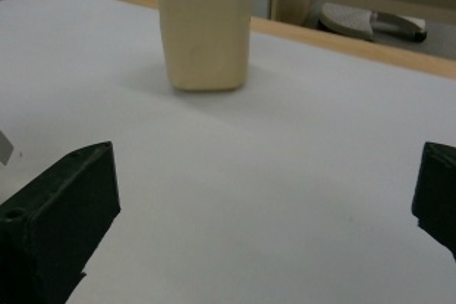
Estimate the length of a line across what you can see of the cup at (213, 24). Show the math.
Physical size ~ 7.8 cm
Edges: (160, 24), (249, 24)
Size in the image = 249 - 160 = 89 px
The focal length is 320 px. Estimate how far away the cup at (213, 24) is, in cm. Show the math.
Depth = focal length * physical size / size in the image = 320 * 7.8 / 89 = 28.0 cm
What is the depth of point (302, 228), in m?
0.209
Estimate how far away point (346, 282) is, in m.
0.182
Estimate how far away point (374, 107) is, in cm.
30.9
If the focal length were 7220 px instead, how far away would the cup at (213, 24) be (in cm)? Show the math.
Depth = focal length * physical size / size in the image = 7220 * 7.8 / 89 = 632.8 cm
